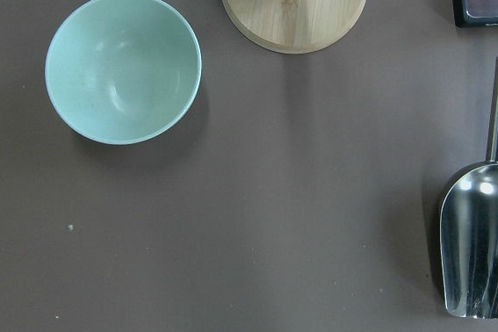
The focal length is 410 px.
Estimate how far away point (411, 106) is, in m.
0.403
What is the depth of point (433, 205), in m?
0.392
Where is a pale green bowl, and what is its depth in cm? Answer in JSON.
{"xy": [125, 68], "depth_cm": 39.4}
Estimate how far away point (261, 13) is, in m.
0.403
